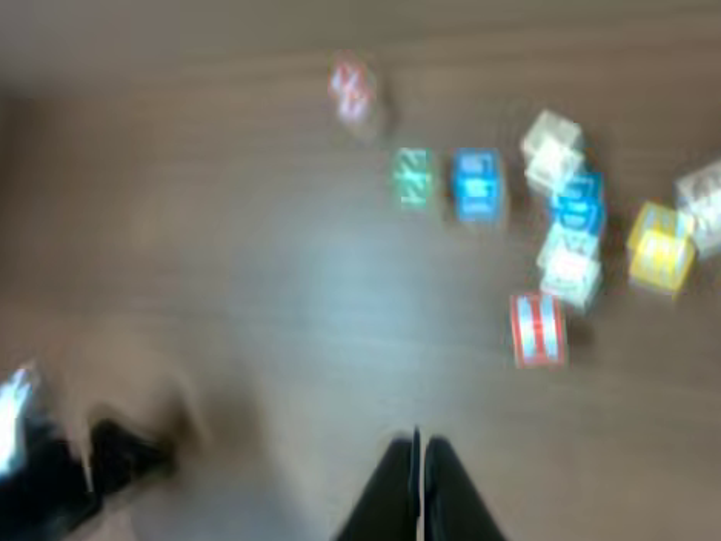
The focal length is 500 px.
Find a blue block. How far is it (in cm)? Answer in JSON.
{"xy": [478, 186], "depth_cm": 34.1}
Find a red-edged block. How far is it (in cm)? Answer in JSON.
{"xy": [537, 309], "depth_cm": 31.1}
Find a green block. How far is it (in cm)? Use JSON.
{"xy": [414, 166], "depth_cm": 36.3}
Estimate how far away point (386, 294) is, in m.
0.389
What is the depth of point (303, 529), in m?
0.381
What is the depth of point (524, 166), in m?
0.363
